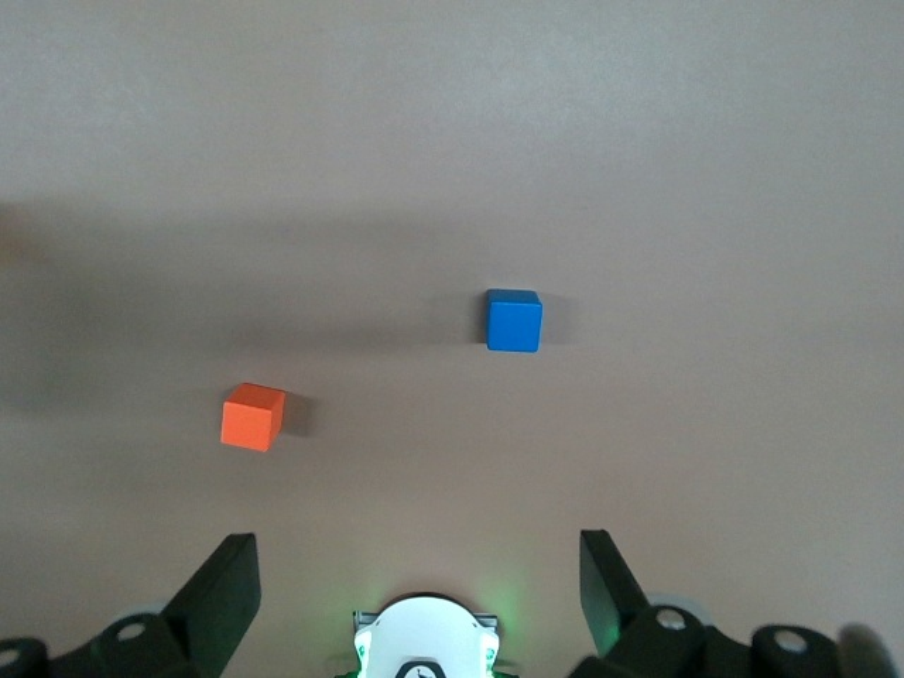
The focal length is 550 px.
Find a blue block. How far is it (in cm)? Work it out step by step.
Position in the image: (513, 310)
Edge pixels: (513, 350), (515, 289)
Apparent size = sqrt((515 - 513)**2 + (350 - 289)**2) = 61 px
True size ~ 6.0 cm
Distance = focal length * true size / apparent size = 550 * 6.0 / 61 = 54.1 cm
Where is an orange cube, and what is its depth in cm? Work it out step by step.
Position in the image: (252, 410)
Edge pixels: (245, 446), (258, 386)
Apparent size = sqrt((258 - 245)**2 + (446 - 386)**2) = 61 px
True size ~ 6.5 cm
Distance = focal length * true size / apparent size = 550 * 6.5 / 61 = 58.6 cm
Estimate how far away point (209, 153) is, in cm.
51.5
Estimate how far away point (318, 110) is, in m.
0.501
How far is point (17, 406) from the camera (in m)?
0.608
